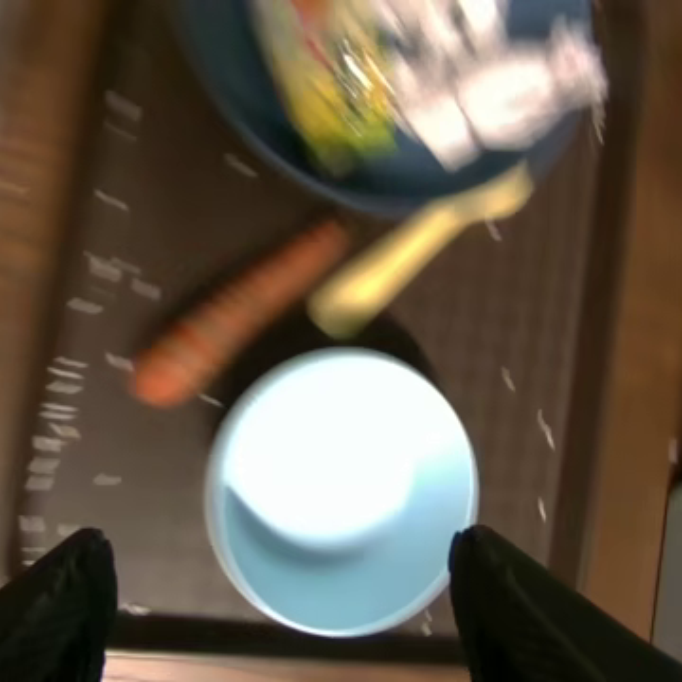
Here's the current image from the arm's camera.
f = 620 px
State the distance between the gripper fingertips and the large blue bowl at (x=400, y=180). I need it in metres.
Answer: The fingertips are 0.243 m from the large blue bowl at (x=400, y=180).
